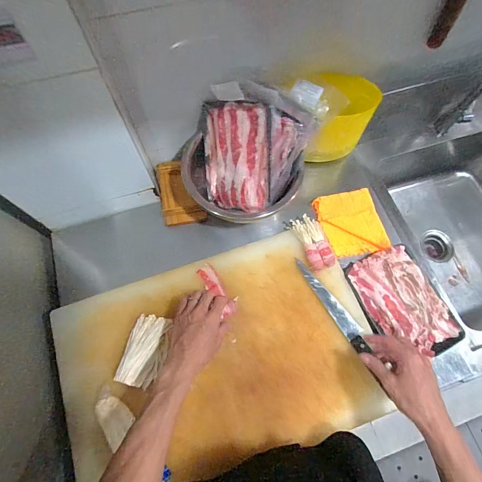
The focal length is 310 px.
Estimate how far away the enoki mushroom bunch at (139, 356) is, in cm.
57.9
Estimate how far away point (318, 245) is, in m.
0.661
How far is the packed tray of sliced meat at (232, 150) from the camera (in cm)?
64.9
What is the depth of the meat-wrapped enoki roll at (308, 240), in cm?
66.1
